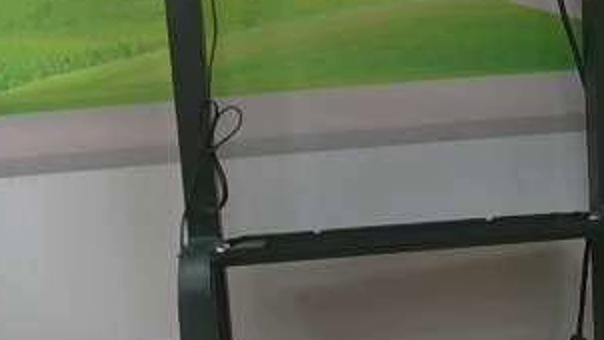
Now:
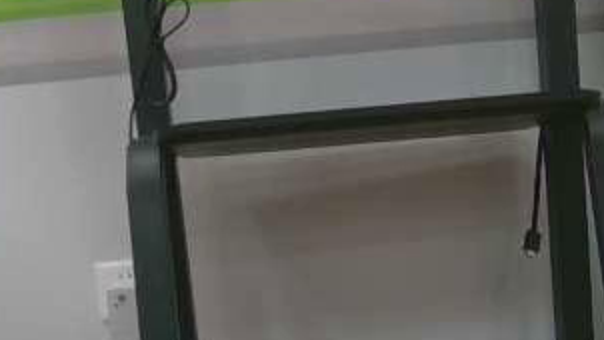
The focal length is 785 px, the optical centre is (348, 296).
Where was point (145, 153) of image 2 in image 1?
[195, 263]
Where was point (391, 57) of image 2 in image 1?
[438, 149]
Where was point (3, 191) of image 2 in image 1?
[53, 274]
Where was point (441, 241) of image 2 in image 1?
[483, 331]
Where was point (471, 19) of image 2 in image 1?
[519, 112]
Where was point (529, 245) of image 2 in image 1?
out of view
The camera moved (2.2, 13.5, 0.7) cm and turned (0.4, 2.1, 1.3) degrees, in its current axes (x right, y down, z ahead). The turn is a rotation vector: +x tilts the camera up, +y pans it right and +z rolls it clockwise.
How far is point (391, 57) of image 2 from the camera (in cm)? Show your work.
In image 1: (438, 149)
Lens distortion: small
Corrected for the turn = (438, 149) rotated by (-0.4, -2.1, -1.3) degrees = (406, 153)
Shift in y = 153 - 57 = 96 px
Pixels from centre = 153 - 296 = -143 px
Depth = (focal length · move down - pixels from centre · move ahead) / shift = (785 · 13.5 - (-143) · 0.7) / 96 = (10597.5 - (-100.1)) / 96 = 10697.6 / 96 = 111.4 cm
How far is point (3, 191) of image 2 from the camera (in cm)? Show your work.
In image 1: (53, 274)
Lens distortion: small
Corrected for the turn = (53, 274) rotated by (-0.4, -2.1, -1.3) degrees = (19, 286)
Shift in y = 286 - 191 = 95 px
Pixels from centre = 286 - 296 = -10 px
Depth = (focal length · move down - pixels from centre · move ahead) / shift = (785 · 13.5 - (-10) · 0.7) / 95 = (10597.5 - (-7)) / 95 = 10604.5 / 95 = 111.6 cm
